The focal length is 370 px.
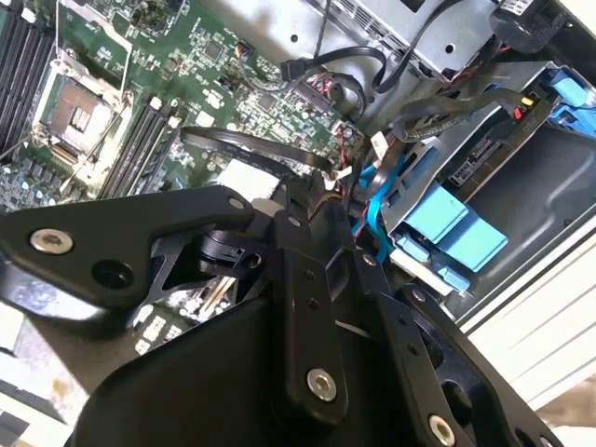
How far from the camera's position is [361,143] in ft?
1.05

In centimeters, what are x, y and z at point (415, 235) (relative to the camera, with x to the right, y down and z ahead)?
(6.8, 0.7, 20.9)

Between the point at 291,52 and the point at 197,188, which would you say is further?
the point at 291,52

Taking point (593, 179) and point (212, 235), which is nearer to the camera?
point (212, 235)

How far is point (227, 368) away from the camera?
0.219 feet

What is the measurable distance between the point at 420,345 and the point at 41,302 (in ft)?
0.25

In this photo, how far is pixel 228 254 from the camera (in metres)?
0.10

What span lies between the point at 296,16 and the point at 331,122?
0.09 m

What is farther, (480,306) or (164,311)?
(164,311)

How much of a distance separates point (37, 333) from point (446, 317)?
102 millimetres

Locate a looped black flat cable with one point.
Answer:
(252,147)

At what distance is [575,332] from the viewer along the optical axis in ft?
1.29

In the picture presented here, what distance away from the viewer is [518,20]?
6.77 inches

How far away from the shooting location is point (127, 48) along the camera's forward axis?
277 mm

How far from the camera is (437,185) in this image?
0.643ft

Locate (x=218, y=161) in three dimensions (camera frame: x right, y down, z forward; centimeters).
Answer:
(-7.2, -5.6, 33.8)

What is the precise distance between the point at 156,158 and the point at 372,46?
210 millimetres

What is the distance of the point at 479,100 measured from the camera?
148 millimetres
